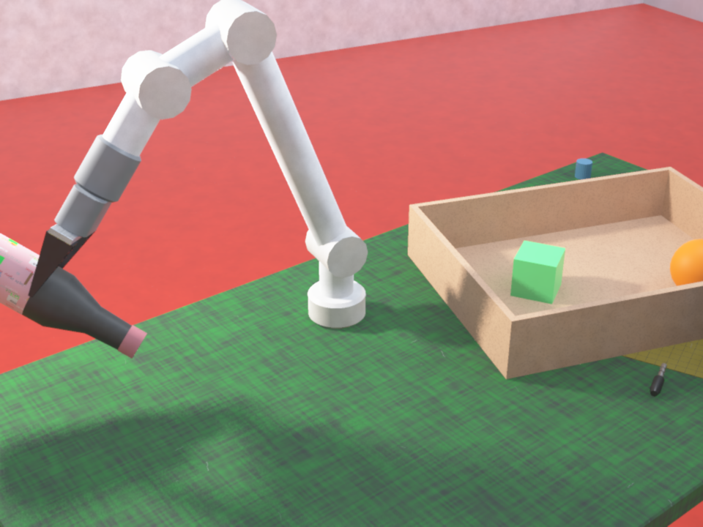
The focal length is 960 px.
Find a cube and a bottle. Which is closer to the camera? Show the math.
Cube: pixel (537, 271), depth: about 117.4 cm
Bottle: pixel (60, 301), depth: about 95.1 cm
Compare the depths: 95.1 < 117.4
Answer: bottle
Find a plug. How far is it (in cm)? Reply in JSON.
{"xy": [658, 381], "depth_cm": 103.4}
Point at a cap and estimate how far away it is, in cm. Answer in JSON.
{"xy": [583, 168], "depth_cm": 151.3}
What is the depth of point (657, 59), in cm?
414.9
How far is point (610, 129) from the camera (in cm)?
343.4
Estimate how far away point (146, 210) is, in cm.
286.2
